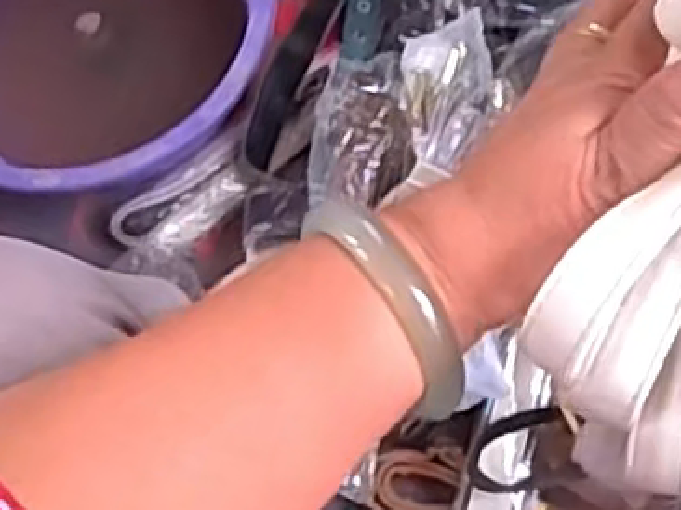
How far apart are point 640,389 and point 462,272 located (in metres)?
0.061

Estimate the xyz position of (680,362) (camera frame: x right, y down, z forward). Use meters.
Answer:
(0.097, 0.031, 0.316)

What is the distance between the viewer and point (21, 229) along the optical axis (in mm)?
923

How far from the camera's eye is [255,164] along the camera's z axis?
89.0 centimetres

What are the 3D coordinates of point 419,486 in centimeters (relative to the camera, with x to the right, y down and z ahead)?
(5.6, 16.1, 80.3)

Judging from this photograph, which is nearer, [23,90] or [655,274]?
[655,274]

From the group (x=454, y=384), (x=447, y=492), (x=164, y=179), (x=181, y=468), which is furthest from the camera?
(x=164, y=179)

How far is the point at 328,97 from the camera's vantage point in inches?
31.95

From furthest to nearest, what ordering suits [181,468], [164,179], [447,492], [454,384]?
[164,179] → [447,492] → [454,384] → [181,468]

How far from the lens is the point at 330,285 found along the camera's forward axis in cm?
32.6

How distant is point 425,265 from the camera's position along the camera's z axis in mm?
335

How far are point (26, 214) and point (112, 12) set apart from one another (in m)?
0.179

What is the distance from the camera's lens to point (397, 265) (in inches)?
13.26

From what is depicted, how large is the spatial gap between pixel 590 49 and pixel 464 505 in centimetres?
47.6

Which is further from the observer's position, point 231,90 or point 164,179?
point 164,179

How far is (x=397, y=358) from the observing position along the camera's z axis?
1.081ft

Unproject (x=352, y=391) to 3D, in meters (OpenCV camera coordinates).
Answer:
(0.004, 0.038, 0.325)

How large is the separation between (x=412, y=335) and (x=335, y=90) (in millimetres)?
496

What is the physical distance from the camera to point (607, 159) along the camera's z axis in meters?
0.322

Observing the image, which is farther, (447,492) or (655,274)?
(447,492)

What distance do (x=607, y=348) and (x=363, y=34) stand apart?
567 millimetres

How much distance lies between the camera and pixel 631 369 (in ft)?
1.023

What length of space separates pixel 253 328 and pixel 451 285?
58 millimetres
